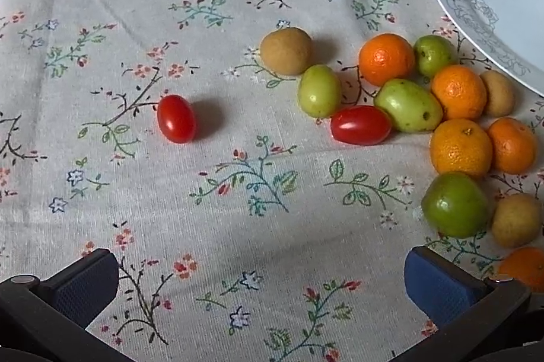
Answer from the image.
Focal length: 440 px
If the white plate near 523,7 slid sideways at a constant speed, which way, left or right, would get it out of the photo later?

Left.

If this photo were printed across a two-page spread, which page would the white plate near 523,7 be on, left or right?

Right.

